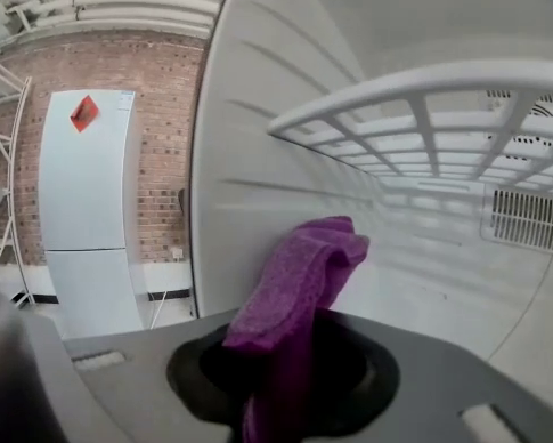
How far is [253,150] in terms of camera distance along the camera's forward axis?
0.083m

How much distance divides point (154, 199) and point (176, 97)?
85.5 centimetres

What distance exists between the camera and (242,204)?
0.273ft

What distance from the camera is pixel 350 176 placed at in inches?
5.62

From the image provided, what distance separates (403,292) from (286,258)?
0.177 metres

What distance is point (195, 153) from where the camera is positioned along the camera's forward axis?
0.068m

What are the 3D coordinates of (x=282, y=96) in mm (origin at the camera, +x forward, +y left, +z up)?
(88, -3, 73)

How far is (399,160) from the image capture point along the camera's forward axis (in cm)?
10.5

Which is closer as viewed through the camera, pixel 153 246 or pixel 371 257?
pixel 371 257

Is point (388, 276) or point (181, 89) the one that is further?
point (181, 89)

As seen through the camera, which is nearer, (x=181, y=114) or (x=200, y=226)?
(x=200, y=226)

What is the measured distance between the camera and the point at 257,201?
8.8cm

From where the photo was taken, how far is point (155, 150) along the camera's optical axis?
1152mm

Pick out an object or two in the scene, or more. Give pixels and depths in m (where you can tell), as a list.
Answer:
- shelf (453, 105)
- cloth (298, 289)
- white wall (258, 163): 0.086 m

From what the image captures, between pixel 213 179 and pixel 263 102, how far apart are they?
5.1cm

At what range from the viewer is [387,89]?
0.129ft

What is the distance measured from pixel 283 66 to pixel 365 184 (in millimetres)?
131

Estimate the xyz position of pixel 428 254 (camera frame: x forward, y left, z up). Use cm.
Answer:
(15.0, -16.8, -3.6)
